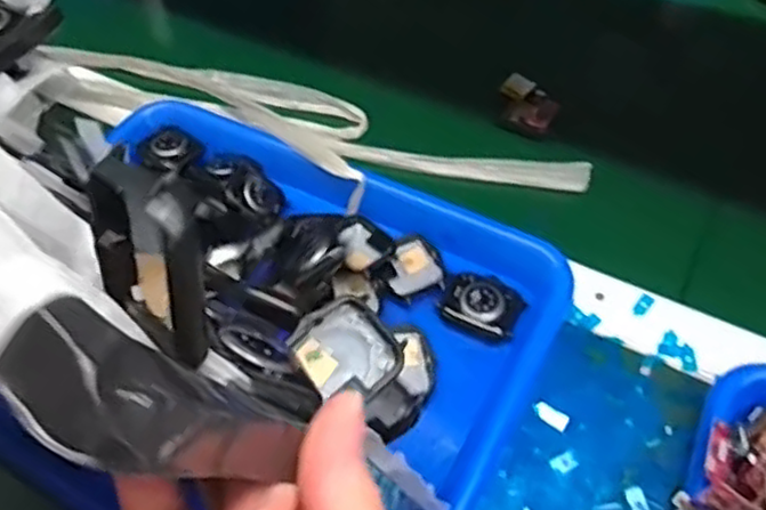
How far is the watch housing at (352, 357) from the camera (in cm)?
29.1
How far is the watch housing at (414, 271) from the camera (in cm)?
46.4
